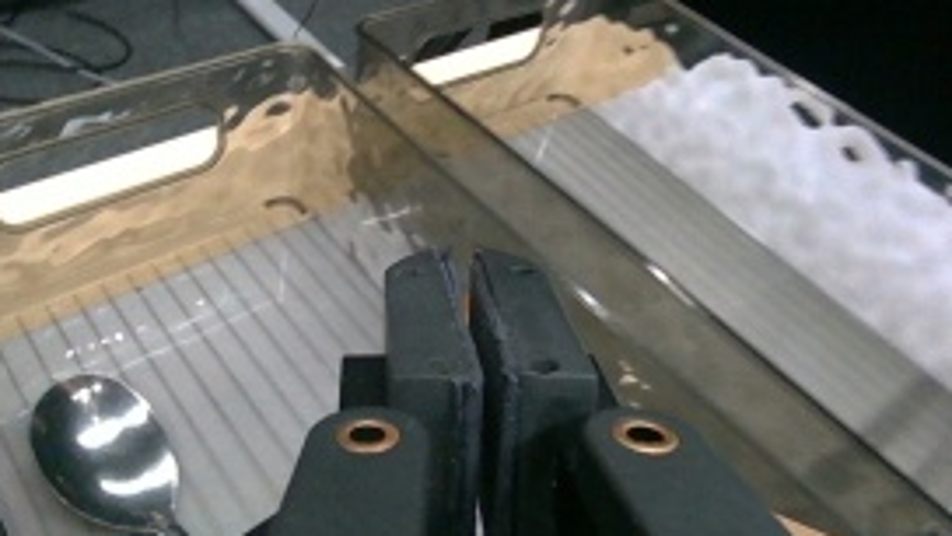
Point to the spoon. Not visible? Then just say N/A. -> (103, 453)
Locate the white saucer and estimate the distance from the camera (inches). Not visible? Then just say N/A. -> N/A
